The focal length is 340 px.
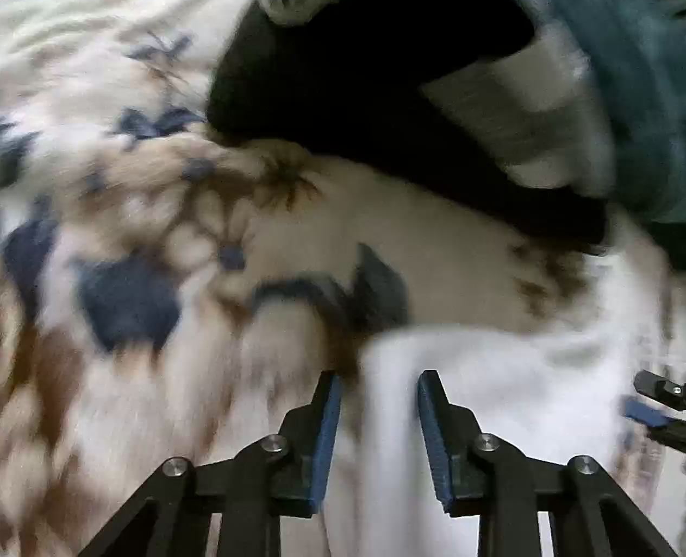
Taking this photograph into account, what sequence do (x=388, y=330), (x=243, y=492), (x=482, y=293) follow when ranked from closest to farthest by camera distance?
(x=243, y=492), (x=388, y=330), (x=482, y=293)

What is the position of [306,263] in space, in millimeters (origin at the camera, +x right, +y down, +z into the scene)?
(-15, -6, 136)

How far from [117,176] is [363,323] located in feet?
0.394

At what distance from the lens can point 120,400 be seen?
0.094 meters

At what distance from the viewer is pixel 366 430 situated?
4.66 inches

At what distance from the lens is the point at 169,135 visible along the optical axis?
0.384 ft

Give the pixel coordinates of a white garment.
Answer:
[482,391]

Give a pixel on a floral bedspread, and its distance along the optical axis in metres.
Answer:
(102,260), 0.097 metres

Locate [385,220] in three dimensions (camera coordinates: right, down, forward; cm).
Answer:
(2.0, -2.8, 15.6)

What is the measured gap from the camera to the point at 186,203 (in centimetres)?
11.5

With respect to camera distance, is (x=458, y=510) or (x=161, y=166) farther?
(x=161, y=166)

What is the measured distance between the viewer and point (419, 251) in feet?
0.536

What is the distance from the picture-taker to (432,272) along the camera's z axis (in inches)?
6.50

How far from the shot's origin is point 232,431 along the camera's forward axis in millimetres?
111

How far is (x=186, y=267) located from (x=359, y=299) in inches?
2.86

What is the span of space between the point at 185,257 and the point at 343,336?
0.231ft

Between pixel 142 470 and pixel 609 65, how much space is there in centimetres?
49.9

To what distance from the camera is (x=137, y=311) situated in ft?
0.335

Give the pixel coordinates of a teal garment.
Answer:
(662, 103)

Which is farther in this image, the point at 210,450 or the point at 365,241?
the point at 365,241
